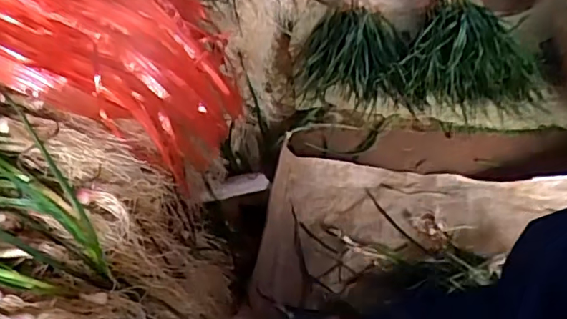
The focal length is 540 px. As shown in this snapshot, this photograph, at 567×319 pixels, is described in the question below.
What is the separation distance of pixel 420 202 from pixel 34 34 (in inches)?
32.84

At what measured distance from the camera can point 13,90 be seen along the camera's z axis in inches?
19.96

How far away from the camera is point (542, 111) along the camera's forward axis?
4.604 ft

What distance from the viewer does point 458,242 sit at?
1058 mm

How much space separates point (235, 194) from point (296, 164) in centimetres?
20.1

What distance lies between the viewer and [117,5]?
617 mm

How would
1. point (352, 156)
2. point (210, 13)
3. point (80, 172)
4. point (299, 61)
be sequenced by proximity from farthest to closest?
point (299, 61)
point (352, 156)
point (210, 13)
point (80, 172)

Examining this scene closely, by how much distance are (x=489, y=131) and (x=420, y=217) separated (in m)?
0.38

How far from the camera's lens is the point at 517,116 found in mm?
1395

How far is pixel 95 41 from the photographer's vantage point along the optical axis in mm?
594

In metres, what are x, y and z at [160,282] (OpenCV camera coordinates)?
(-0.123, 0.123, 0.544)

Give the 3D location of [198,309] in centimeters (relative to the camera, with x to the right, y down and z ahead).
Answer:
(-9.1, 16.0, 58.6)

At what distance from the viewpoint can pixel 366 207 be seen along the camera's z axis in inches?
44.53

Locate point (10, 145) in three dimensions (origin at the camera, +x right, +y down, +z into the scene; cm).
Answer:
(-25.3, -1.3, 49.9)

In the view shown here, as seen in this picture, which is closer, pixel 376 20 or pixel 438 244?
pixel 438 244

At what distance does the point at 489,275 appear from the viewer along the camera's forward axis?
0.95 metres

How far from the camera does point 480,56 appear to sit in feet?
4.90

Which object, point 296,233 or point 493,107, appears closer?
point 296,233

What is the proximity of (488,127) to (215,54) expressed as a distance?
855 millimetres

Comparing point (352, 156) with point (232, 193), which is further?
point (352, 156)

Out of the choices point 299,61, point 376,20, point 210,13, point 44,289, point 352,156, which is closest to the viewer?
point 44,289

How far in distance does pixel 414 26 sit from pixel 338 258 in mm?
980

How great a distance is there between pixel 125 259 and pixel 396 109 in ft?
3.24
